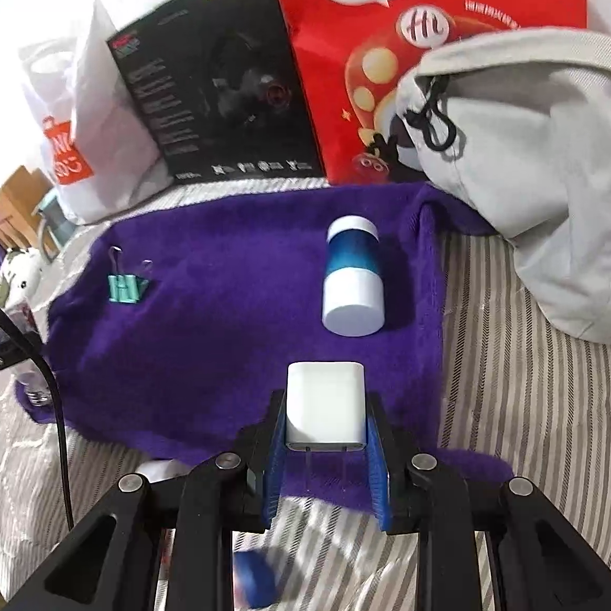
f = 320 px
Would you mind estimating how wide the white charger plug is (cm)? Roughly is fine. Leave out the unit.
3
Am I right that the blue-and-white bottle is wider than 5.2 cm?
no
In this image, which is closer: the white charger plug or the blue-and-white bottle?
white charger plug
Can you tell me which is farther away, the grey backpack or the teal binder clip?
teal binder clip
